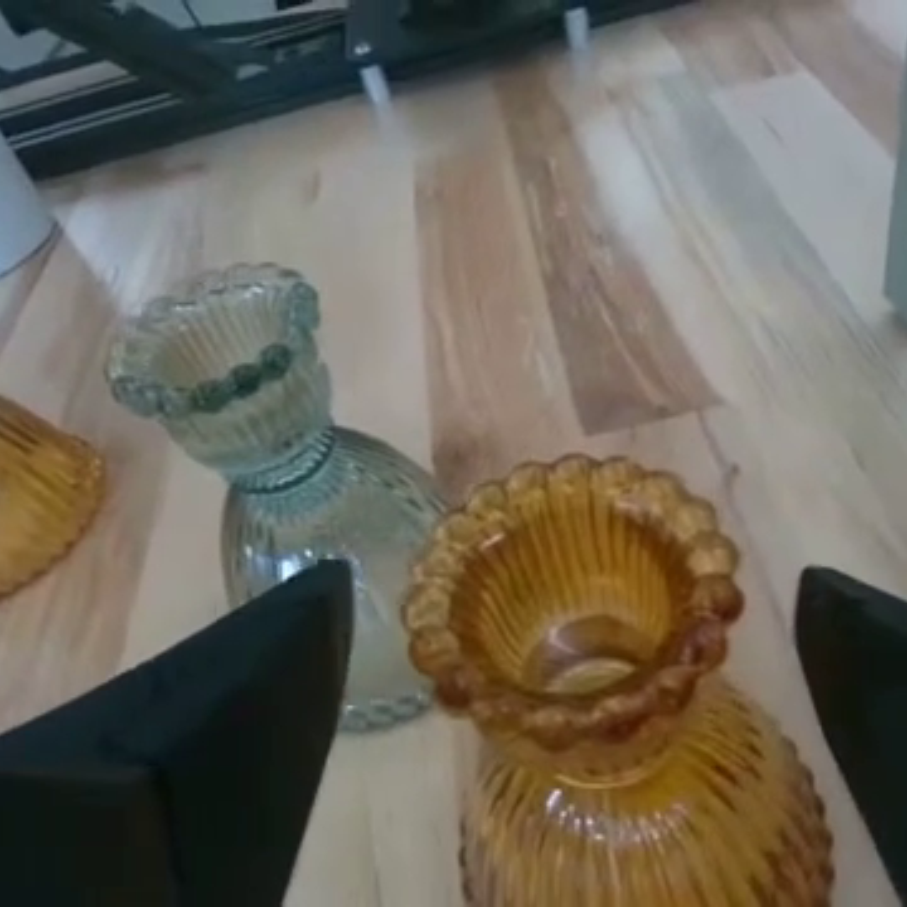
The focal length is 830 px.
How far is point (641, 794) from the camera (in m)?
0.117
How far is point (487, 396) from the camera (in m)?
0.248
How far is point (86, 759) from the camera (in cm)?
5.9
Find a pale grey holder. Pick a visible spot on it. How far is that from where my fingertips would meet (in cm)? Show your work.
Where the fingertips would meet: pixel (579, 599), depth: about 10.9 cm
Pale grey holder: pixel (278, 467), depth: about 15.3 cm
Ahead = object depth - fingertip depth = 15.3 - 10.9 = 4.4 cm
Right of the fingertips: about -5.2 cm
Down from the fingertips: about -1.7 cm
Distance = sqrt(ahead^2 + right^2 + down^2) = sqrt(4.4^2 + (-5.2)^2 + (-1.7)^2) = 7.0 cm
